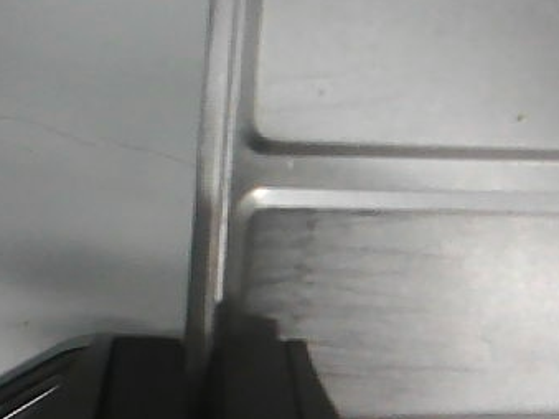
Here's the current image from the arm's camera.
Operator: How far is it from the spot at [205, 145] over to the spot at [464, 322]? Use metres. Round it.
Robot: 0.06
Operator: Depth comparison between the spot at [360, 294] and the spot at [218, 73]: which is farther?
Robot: spot at [360, 294]
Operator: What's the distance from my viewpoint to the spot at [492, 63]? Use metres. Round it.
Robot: 0.15
